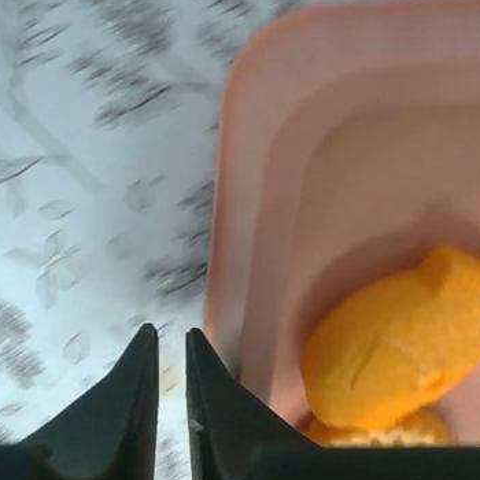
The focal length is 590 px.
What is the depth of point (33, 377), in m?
0.17
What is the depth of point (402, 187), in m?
0.13
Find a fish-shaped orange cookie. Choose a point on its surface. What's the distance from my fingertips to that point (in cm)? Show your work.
Where the fingertips would meet: pixel (174, 337), depth ≈ 14.9 cm
Fish-shaped orange cookie: pixel (421, 331), depth ≈ 13.1 cm
Ahead = object depth - fingertip depth = 13.1 - 14.9 = -1.8 cm
Right of the fingertips ≈ 5.5 cm
Down from the fingertips ≈ -0.4 cm
Total distance = sqrt(ahead^2 + right^2 + down^2) = sqrt((-1.8)^2 + 5.5^2 + (-0.4)^2) = 5.8 cm
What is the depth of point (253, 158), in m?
0.12
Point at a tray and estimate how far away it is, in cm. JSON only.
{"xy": [449, 148], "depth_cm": 12.8}
